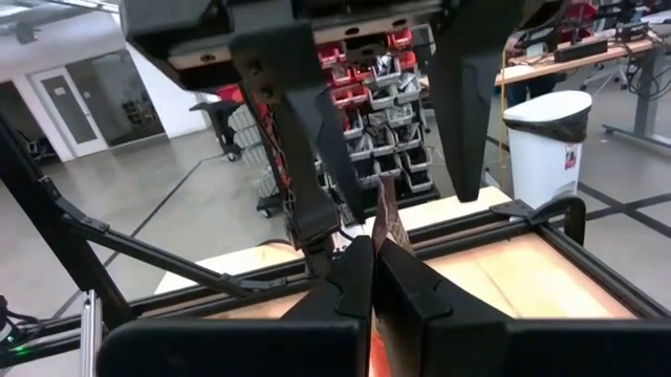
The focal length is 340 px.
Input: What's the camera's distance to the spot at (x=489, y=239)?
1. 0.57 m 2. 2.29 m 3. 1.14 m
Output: 1
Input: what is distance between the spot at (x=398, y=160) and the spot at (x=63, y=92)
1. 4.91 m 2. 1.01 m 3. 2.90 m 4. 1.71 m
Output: 1
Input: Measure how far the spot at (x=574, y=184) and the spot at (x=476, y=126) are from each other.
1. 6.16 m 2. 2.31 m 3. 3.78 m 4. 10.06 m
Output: 2
